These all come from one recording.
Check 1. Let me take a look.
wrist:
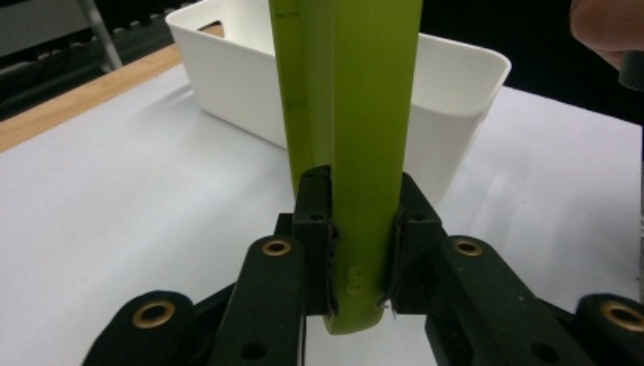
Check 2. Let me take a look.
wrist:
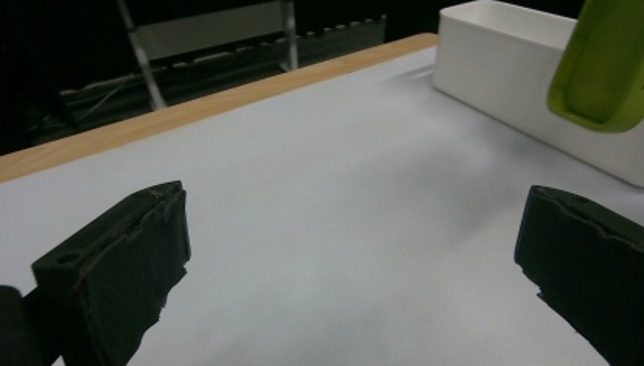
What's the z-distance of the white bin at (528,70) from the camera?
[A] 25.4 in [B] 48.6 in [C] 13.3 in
C
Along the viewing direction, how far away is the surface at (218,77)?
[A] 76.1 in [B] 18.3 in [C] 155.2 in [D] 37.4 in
A
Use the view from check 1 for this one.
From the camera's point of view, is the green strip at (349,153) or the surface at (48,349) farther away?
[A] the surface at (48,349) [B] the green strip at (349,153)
A
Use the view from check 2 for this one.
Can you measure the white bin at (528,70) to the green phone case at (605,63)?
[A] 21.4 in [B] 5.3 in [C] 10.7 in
B
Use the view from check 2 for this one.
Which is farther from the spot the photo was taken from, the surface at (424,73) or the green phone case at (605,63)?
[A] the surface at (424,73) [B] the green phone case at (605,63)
A
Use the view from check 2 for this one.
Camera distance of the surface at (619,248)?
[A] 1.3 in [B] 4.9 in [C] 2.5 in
C
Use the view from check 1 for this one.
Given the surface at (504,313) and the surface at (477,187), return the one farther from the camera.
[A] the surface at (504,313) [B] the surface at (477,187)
B
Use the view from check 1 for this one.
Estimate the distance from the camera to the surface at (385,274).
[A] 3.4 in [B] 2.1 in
A
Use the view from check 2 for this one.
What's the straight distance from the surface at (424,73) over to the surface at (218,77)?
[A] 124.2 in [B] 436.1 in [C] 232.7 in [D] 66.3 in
D
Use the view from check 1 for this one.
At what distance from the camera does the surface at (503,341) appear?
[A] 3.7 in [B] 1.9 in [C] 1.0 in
B
